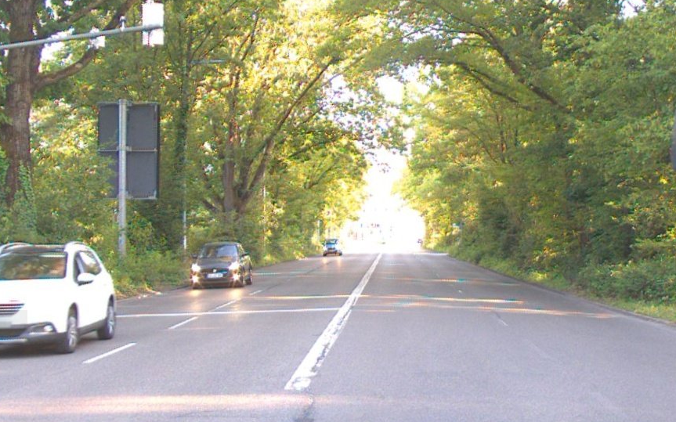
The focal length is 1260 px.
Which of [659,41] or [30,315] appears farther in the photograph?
[659,41]

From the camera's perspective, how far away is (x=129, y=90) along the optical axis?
48.7 metres

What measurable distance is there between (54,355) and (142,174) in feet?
80.1

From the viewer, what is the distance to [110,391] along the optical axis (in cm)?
1315

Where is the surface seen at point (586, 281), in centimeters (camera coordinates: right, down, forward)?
(710, 191, 3584)

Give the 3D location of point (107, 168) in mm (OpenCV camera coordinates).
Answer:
(-6681, -1174, 37291)

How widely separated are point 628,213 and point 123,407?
24832 mm

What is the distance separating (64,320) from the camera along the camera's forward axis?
60.5 feet

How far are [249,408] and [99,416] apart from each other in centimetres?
131

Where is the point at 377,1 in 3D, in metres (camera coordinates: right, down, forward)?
(1.40, -7.00, 44.49)

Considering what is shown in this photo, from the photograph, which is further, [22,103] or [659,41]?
[22,103]

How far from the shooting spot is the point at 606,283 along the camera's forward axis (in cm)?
3240

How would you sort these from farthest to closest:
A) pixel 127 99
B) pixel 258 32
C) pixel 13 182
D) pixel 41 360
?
pixel 258 32 → pixel 127 99 → pixel 13 182 → pixel 41 360

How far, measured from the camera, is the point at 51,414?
11.4 m

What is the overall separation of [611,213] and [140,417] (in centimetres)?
2602

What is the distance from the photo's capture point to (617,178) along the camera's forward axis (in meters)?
32.7

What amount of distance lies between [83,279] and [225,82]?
4690cm

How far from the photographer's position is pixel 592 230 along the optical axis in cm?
3871

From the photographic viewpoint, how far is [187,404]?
39.0 feet

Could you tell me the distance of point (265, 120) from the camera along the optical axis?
66.4 meters

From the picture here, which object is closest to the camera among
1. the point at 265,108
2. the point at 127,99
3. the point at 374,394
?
the point at 374,394

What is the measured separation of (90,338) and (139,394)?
6485 mm

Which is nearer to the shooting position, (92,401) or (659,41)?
(92,401)
